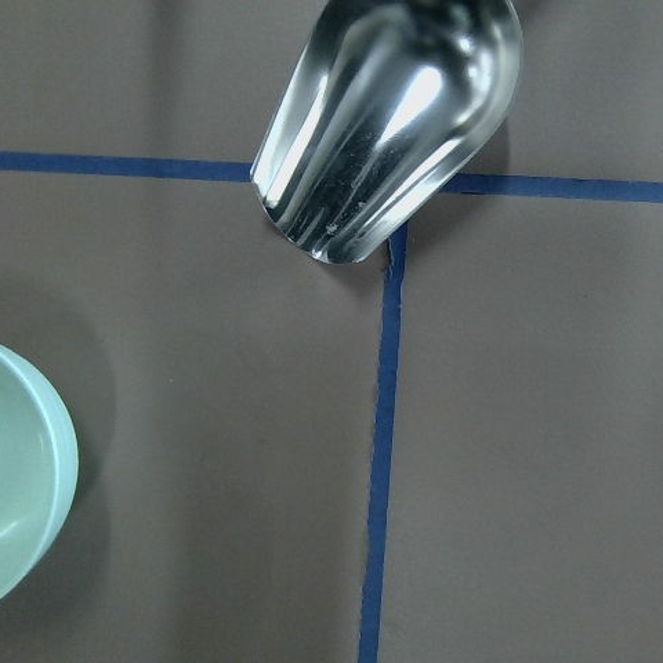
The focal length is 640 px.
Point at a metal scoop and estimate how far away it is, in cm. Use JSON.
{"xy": [394, 112], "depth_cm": 30.4}
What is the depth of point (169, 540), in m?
0.335
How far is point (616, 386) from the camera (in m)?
0.317
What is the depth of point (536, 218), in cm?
32.1
